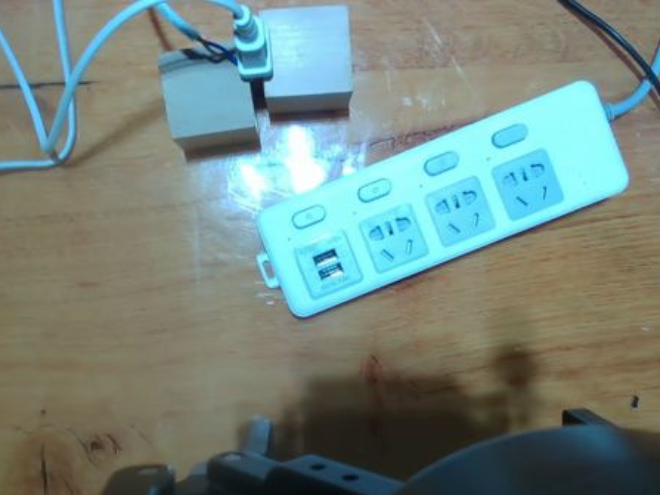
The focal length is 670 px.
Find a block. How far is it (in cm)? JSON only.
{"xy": [309, 87], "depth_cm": 37.6}
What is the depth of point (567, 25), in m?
0.423
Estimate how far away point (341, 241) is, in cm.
39.6
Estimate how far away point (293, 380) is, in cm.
42.9
